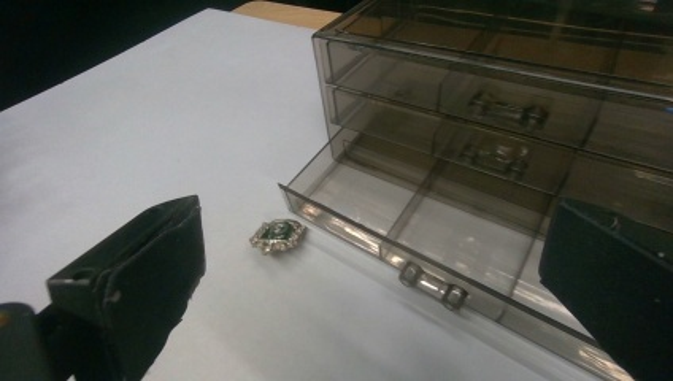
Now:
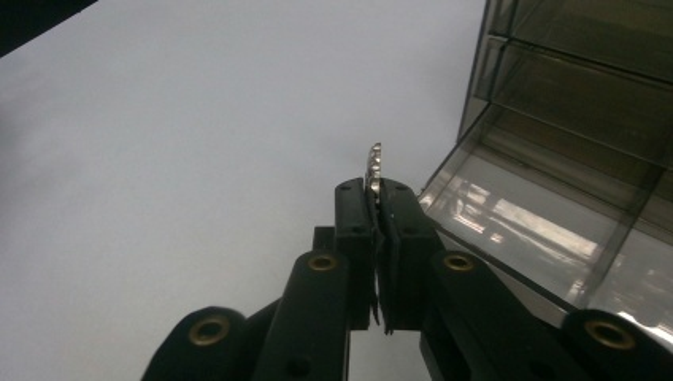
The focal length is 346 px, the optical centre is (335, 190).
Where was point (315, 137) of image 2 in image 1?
[239, 159]
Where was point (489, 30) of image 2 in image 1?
[324, 82]
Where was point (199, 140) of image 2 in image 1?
[154, 165]
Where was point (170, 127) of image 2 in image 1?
[132, 158]
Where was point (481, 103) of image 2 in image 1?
[337, 127]
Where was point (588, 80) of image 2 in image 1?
[374, 105]
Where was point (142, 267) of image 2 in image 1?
hidden
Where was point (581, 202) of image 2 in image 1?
[404, 186]
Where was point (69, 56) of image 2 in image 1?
[52, 113]
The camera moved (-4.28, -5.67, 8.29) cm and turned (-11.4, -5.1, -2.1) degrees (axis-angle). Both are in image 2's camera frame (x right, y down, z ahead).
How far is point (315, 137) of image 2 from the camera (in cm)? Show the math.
Match in image 1: (239, 159)
Lens distortion: small
Without the rotation = (239, 159) rotated by (11.4, 5.1, 2.1) degrees = (271, 86)
Disparity in y = 86 - 137 = -51 px
Pixels from centre = 86 - 190 = -104 px
Depth = (focal length * move down - pixels from centre * move ahead) / disparity = (346 * (-5.67) - (-104) * 8.29) / (-51) = (-1961.82 - (-862.16)) / (-51) = -1099.66 / (-51) = 21.6 cm
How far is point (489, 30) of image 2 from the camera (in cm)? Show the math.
Match in image 1: (324, 82)
Lens distortion: small
Without the rotation = (324, 82) rotated by (11.4, 5.1, 2.1) degrees = (361, 0)
Disparity in x = 361 - 489 = -128 px
Pixels from centre = 361 - 335 = 26 px
Depth = (focal length * move right - pixels from centre * move ahead) / disparity = (346 * (-4.28) - 26 * 8.29) / (-128) = (-1480.88 - 215.54) / (-128) = -1696.42 / (-128) = 13.3 cm
